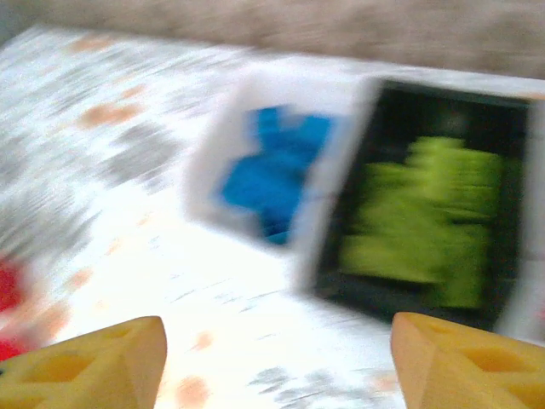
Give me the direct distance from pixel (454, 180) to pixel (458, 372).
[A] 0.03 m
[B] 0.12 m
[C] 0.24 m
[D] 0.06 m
C
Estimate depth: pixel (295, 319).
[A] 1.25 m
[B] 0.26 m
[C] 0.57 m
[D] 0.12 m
B
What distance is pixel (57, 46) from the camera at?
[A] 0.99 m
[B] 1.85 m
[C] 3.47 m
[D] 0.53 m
D
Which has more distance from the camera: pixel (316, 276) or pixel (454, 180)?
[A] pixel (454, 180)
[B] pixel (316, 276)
A
